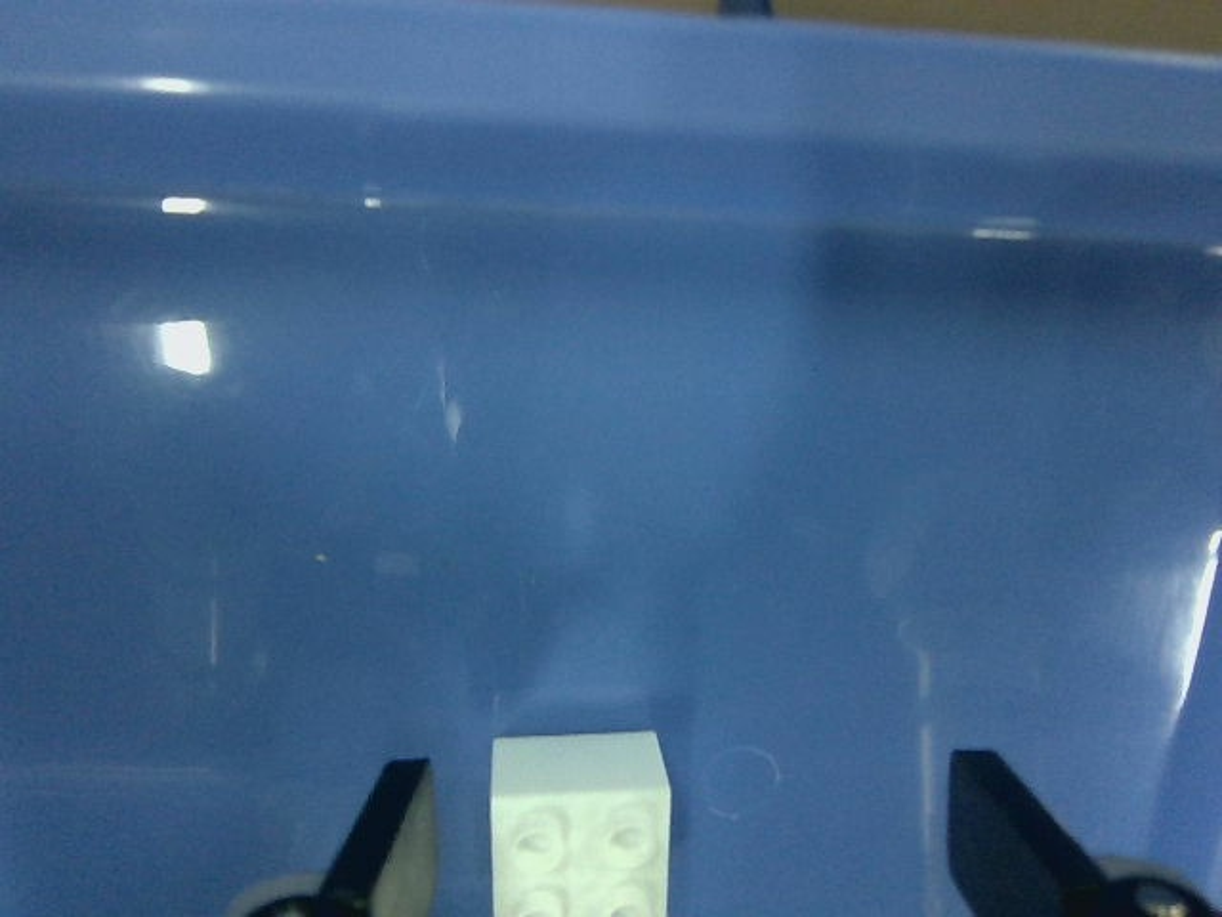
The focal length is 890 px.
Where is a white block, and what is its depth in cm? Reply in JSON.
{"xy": [579, 801], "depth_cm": 14.6}
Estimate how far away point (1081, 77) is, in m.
0.121
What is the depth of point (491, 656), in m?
0.160
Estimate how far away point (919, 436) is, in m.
0.156
